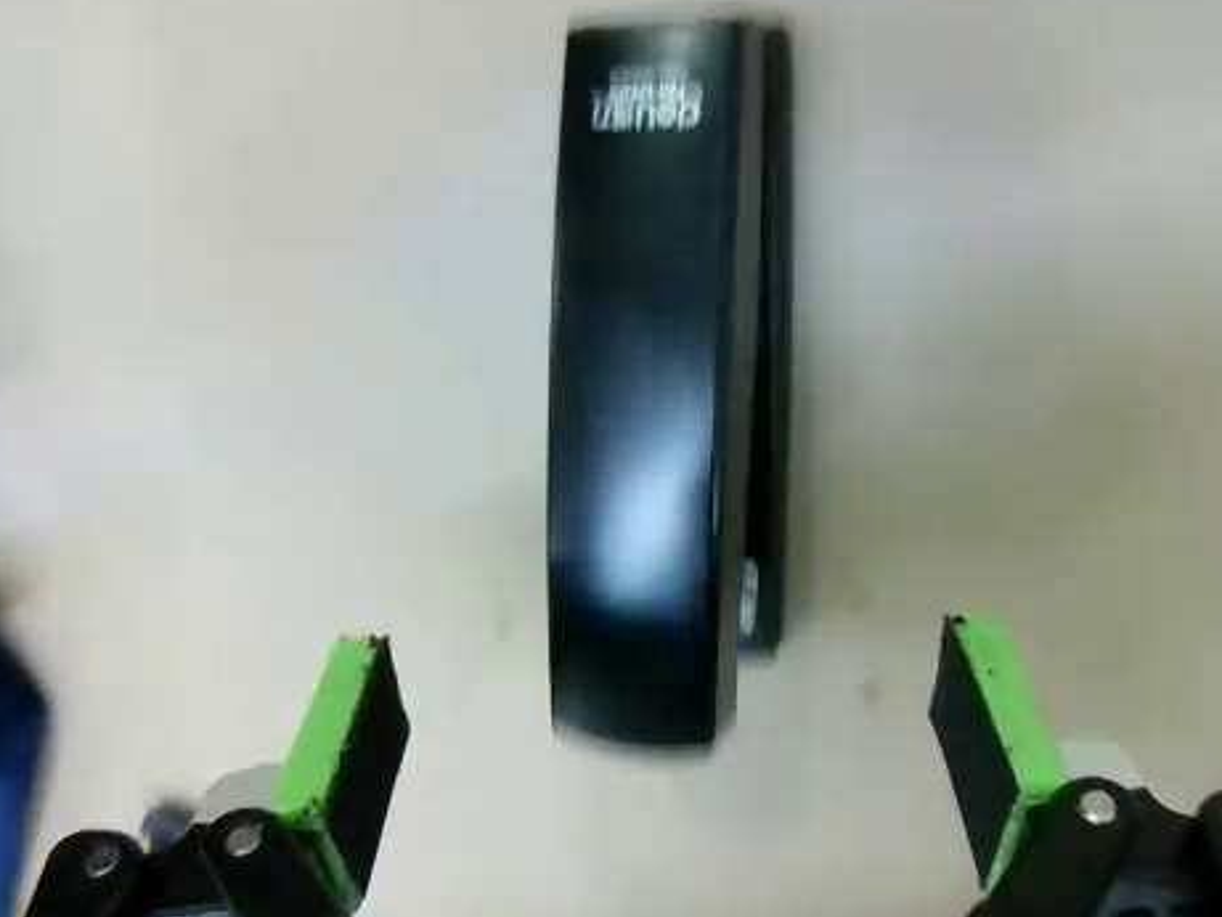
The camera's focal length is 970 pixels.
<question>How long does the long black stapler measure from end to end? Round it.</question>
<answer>It comes to about 11cm.</answer>
